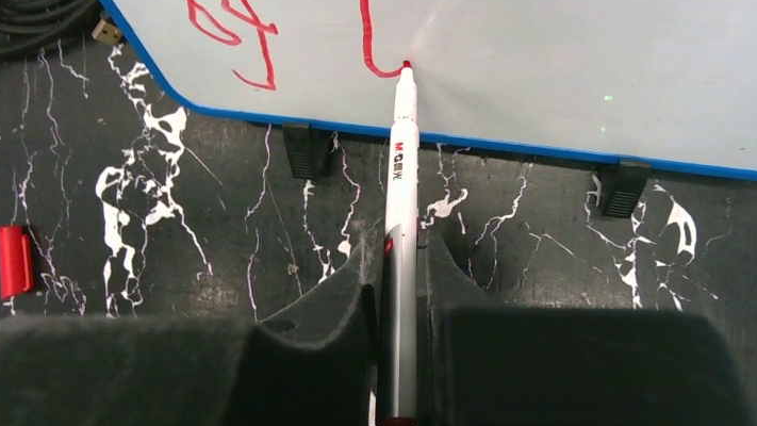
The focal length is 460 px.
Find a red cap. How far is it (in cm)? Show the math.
Pixel: (14, 255)
Opposite edges: (13, 225), (17, 294)
Size in pixels = √((17 − 13)² + (294 − 225)²) = 69 px
Physical size ≈ 4.0 cm
Depth = focal length × physical size / size in pixels = 460 × 4.0 / 69 = 26.7 cm
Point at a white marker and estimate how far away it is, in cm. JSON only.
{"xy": [399, 215], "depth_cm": 13.8}
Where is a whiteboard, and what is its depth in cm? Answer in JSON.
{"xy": [667, 45], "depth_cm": 15.2}
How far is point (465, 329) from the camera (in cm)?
3.4
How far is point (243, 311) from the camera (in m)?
0.254
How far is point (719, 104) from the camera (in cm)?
16.7
